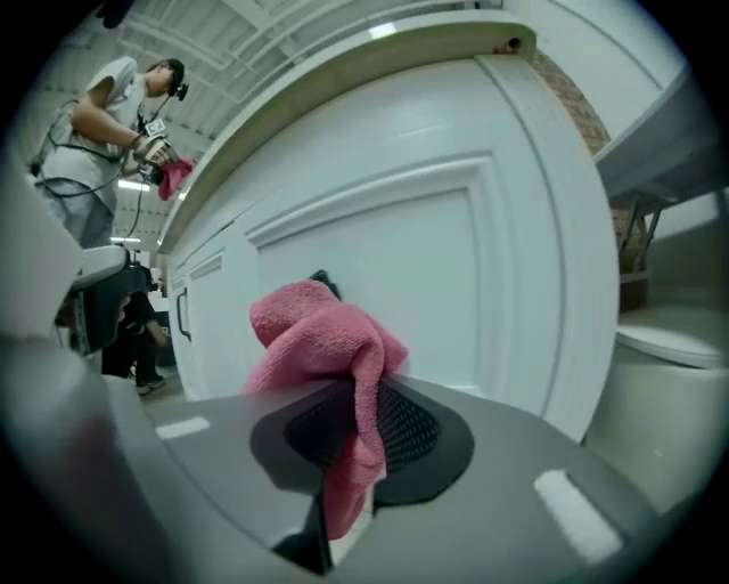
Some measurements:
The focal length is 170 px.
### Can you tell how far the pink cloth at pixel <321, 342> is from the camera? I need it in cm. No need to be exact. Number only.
9

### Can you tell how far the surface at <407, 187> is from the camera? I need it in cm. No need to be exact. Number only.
9

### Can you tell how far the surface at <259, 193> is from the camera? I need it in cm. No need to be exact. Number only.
16

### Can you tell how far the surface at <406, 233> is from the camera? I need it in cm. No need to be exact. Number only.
10

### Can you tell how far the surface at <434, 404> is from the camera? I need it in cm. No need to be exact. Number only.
6

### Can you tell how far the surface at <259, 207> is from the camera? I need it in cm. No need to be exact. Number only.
15

